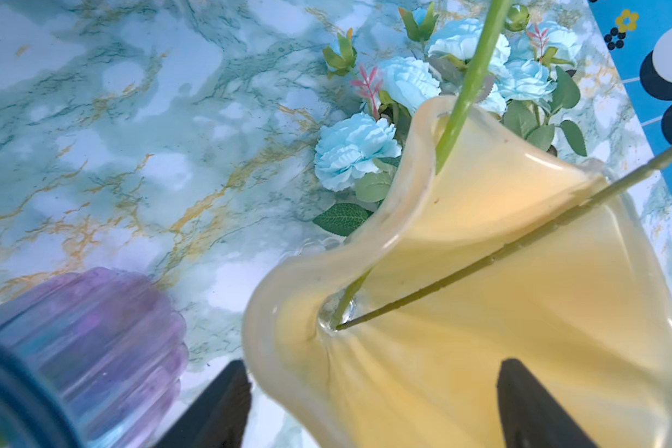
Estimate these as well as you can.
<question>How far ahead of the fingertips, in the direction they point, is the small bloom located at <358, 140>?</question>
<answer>approximately 20.4 centimetres</answer>
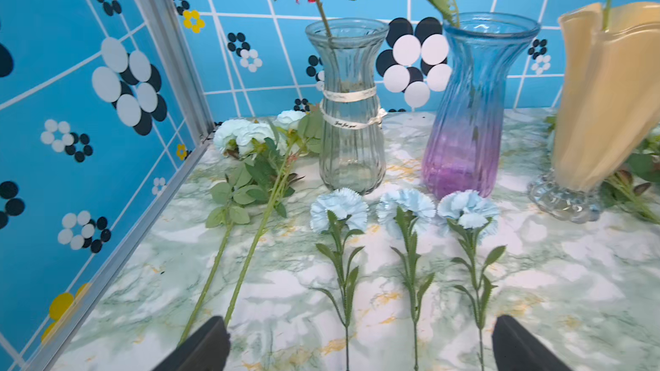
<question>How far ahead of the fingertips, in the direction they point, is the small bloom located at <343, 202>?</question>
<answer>approximately 24.8 centimetres</answer>
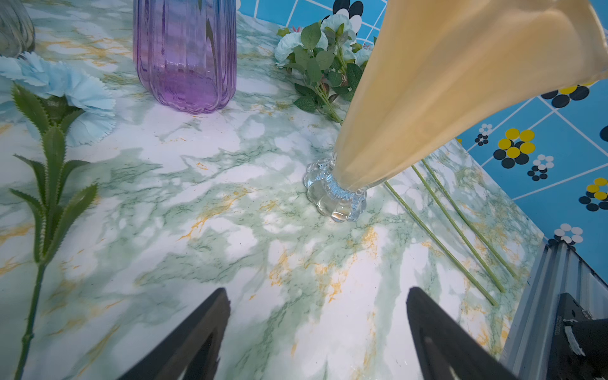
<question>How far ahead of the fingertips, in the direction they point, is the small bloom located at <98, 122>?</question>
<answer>approximately 13.4 centimetres</answer>
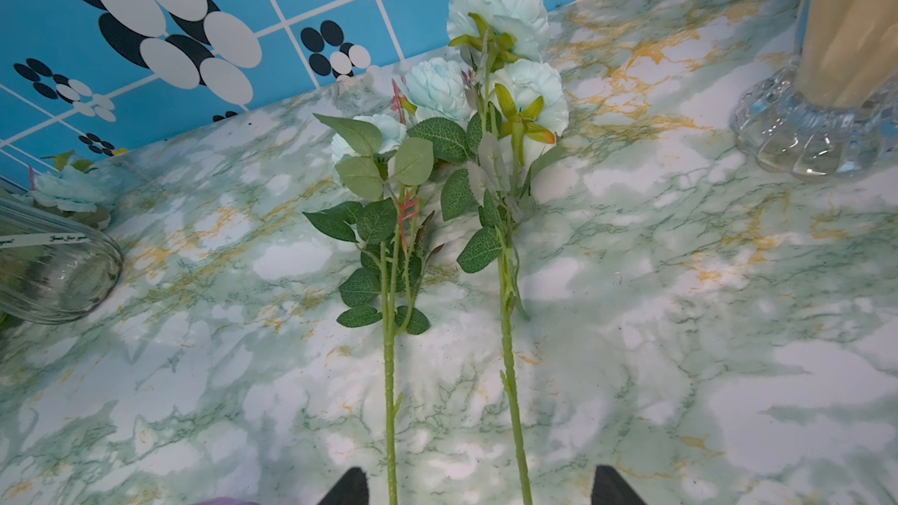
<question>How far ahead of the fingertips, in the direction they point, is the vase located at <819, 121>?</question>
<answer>approximately 18.2 centimetres</answer>
